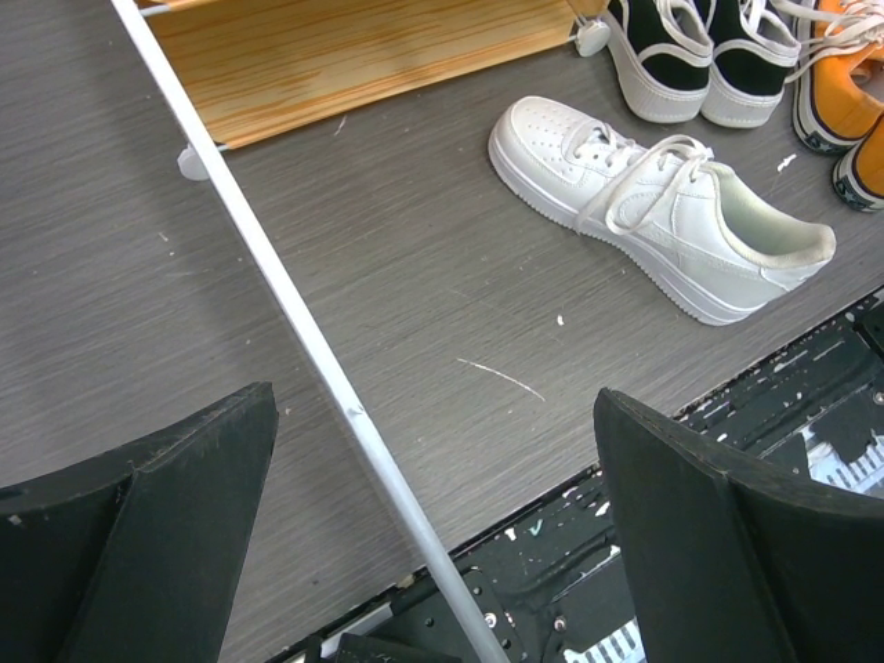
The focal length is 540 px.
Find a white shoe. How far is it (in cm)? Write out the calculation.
Position in the image: (673, 207)
Opposite edges: (509, 108), (789, 290)
Size in pixels = sqrt((789 - 509)^2 + (290 - 108)^2) = 334 px
True size: about 26.6 cm
Distance = focal length * true size / size in pixels = 540 * 26.6 / 334 = 43.0 cm
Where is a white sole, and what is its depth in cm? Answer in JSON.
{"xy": [700, 304], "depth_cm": 45.9}
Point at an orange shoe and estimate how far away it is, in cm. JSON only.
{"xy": [858, 176], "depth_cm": 51.4}
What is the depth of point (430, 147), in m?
0.503
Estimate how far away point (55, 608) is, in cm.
6.5
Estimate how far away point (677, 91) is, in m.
0.496
